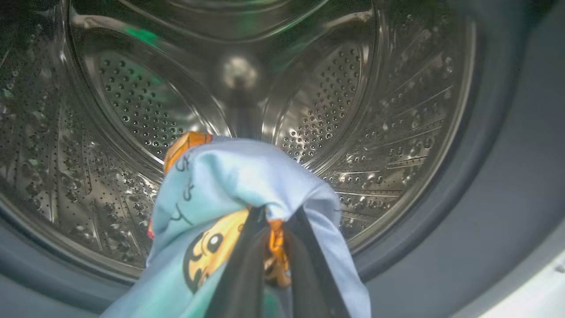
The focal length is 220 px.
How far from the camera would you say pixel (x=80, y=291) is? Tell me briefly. Its depth is about 150 millimeters.
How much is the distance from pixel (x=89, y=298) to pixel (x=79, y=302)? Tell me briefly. They're about 10 millimeters apart.
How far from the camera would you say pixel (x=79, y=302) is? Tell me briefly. That's 141 millimeters.
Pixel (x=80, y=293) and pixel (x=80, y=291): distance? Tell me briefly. I get 2 millimeters.
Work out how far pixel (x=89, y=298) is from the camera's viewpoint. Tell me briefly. I'd estimate 151 millimeters.
